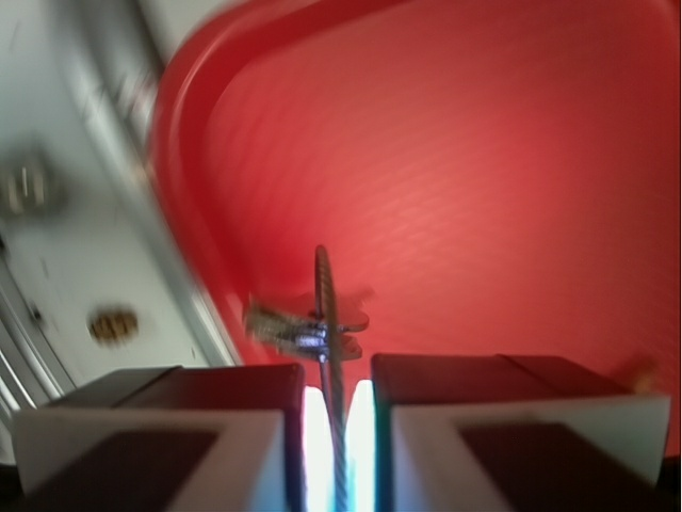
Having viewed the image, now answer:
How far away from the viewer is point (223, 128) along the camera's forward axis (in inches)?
5.72

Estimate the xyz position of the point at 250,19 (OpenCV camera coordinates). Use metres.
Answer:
(-0.028, -0.092, 0.129)

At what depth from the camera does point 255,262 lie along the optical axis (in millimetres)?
158

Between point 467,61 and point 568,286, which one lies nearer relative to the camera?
point 467,61

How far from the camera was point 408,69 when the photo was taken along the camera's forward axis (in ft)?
0.484

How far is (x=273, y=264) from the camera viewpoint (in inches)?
6.25

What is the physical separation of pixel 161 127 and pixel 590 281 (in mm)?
219

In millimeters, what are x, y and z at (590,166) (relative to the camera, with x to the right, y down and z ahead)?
(133, -47, 166)

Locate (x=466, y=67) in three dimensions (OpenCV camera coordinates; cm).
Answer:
(6.3, -8.5, 15.0)

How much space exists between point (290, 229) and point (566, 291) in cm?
14.6

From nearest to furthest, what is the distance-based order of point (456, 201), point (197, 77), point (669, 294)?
point (197, 77) < point (456, 201) < point (669, 294)

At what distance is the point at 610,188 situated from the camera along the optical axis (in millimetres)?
169

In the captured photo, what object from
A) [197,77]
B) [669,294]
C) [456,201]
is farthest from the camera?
[669,294]

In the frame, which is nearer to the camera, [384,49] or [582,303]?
[384,49]

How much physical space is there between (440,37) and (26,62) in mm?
193

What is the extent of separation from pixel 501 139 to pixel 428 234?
5.5 centimetres

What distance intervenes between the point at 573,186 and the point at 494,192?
44 mm

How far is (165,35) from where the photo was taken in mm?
139

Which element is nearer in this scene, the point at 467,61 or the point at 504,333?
the point at 467,61

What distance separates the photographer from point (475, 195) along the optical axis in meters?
0.162

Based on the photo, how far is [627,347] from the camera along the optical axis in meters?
0.189

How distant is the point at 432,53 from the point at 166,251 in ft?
0.475

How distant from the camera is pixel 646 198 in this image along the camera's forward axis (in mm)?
173
